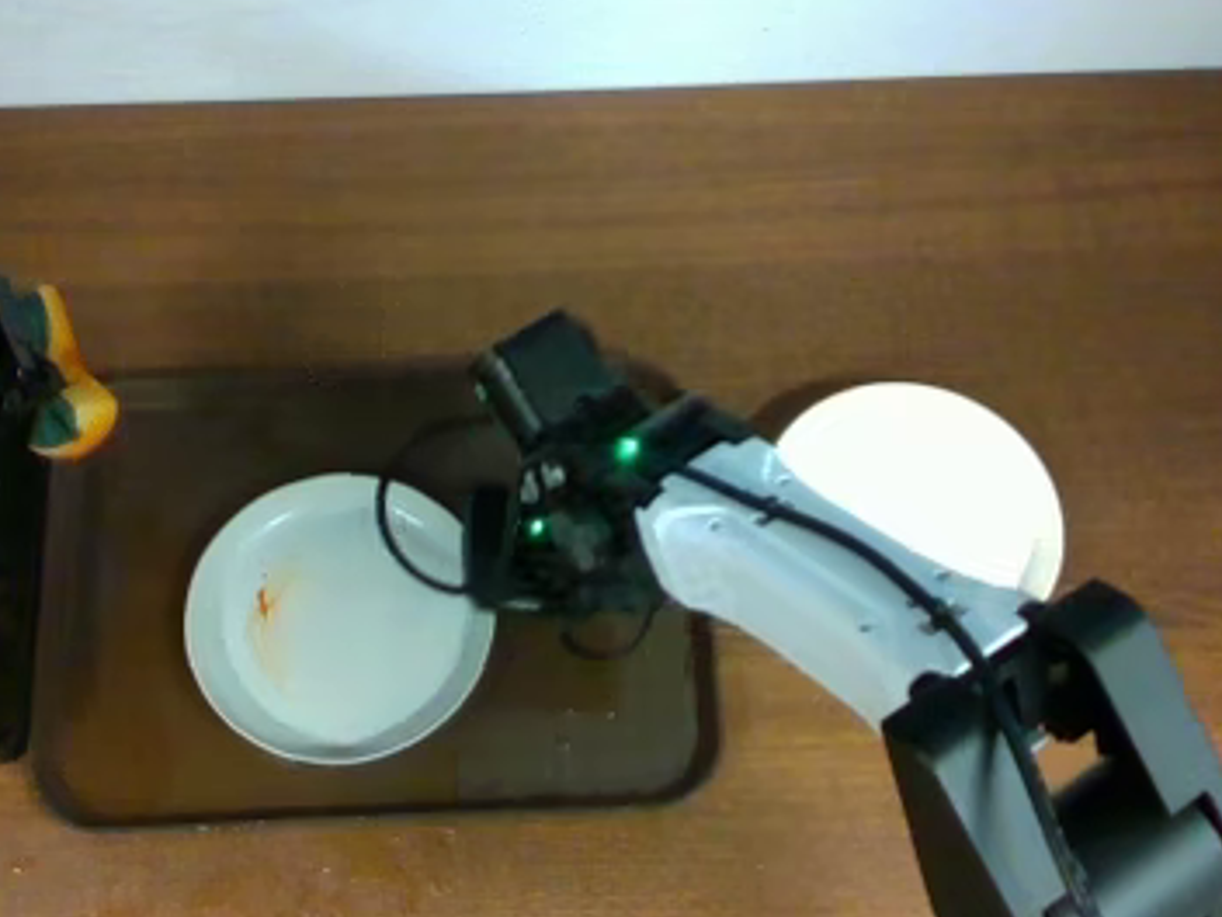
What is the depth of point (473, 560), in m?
0.83
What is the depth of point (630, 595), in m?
0.86
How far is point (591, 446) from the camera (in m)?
0.73
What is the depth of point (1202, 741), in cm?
51.4
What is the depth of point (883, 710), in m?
0.55
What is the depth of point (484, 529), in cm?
83.7
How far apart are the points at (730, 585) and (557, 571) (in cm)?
19.1
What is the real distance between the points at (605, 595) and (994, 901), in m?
0.38
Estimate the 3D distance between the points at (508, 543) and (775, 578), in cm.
26.8
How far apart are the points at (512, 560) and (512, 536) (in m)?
0.01
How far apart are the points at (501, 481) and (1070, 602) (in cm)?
38.2
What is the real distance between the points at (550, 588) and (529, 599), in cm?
1.2
